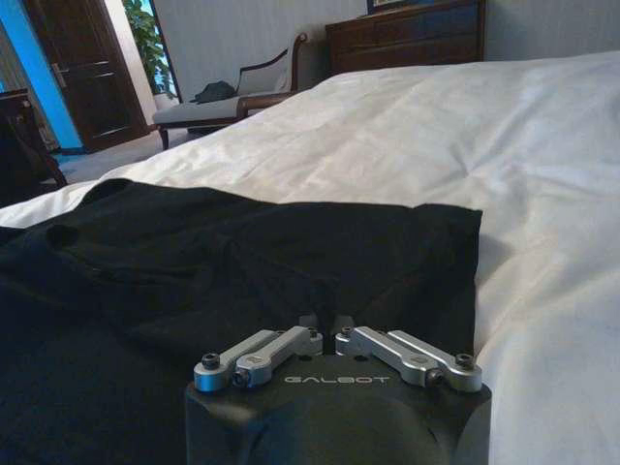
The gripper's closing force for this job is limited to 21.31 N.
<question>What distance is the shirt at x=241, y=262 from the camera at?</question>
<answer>1.0 ft</answer>
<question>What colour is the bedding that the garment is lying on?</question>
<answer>The bedding is white.</answer>
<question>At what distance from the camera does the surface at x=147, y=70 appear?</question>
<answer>16.5 ft</answer>
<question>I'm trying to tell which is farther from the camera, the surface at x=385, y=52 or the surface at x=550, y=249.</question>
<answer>the surface at x=385, y=52</answer>
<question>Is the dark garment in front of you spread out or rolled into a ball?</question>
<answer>Spread out</answer>
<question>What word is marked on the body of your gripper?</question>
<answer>GALBOT</answer>
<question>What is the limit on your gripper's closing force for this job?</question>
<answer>21.31 N</answer>
